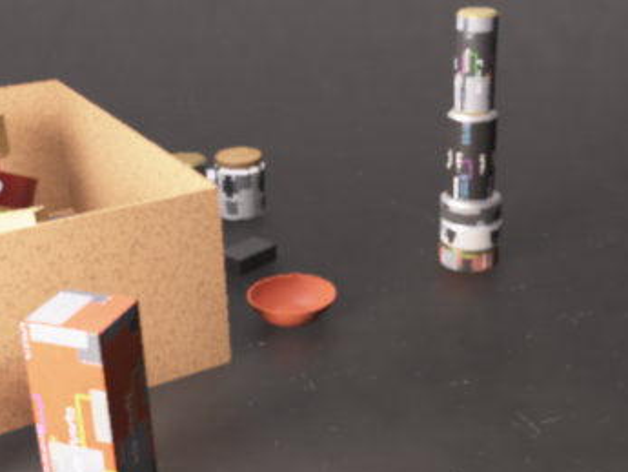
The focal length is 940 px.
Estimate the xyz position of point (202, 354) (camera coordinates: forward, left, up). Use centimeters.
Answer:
(109.8, 12.9, -13.7)

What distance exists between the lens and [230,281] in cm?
132.3

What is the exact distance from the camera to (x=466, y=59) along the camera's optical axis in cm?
122.1

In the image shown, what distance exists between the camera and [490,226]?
1.302 metres

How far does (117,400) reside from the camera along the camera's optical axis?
0.811 meters

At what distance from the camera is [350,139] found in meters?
1.927

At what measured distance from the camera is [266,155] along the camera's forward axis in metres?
1.841

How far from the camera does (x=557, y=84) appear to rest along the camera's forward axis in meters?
2.309

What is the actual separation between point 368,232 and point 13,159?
0.578 metres

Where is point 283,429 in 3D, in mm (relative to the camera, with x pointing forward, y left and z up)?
(990, 32, -203)

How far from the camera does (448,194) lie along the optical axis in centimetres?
130.4
